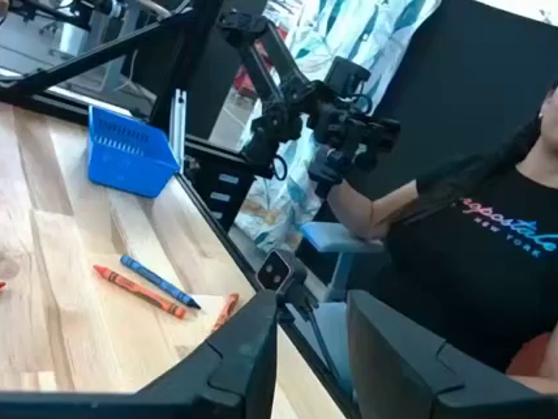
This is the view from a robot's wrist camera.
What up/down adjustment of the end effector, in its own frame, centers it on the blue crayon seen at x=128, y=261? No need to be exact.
11 centimetres down
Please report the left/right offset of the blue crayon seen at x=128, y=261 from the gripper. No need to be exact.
16 centimetres to the left
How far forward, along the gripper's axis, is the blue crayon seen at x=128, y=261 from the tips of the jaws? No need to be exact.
29 centimetres
